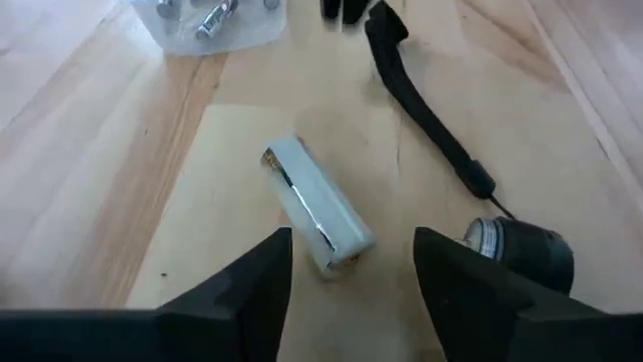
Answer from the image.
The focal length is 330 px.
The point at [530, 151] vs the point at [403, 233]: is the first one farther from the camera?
yes
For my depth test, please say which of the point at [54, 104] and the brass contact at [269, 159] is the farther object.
the point at [54, 104]
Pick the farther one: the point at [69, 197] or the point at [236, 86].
the point at [236, 86]
